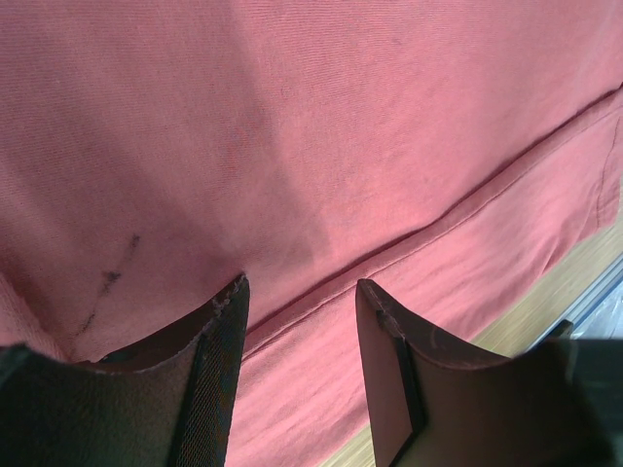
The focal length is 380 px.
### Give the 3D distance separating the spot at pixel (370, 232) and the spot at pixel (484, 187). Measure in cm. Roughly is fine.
The distance is about 9 centimeters.

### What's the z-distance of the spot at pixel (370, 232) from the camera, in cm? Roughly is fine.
Close to 18 centimeters.

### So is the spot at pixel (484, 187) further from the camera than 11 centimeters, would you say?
yes

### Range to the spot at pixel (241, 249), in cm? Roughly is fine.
About 14 centimeters.

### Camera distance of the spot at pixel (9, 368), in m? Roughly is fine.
0.03 meters from the camera.

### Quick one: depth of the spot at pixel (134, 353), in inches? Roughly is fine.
I'd say 3 inches.

